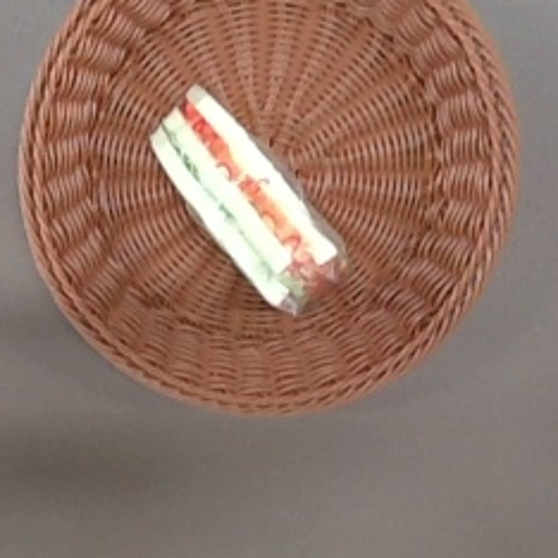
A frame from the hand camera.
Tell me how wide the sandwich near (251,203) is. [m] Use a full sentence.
The physical width of the sandwich near (251,203) comes out to 0.051 metres.
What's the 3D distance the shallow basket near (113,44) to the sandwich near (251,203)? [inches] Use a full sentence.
The direct distance between the shallow basket near (113,44) and the sandwich near (251,203) works out to 5.4 inches.
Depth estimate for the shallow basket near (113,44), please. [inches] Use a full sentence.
Along the camera's viewing axis, the shallow basket near (113,44) is 21.7 inches out.
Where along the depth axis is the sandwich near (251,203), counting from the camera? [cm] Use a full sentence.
The z-distance from the camera to the sandwich near (251,203) is 50.8 centimetres.
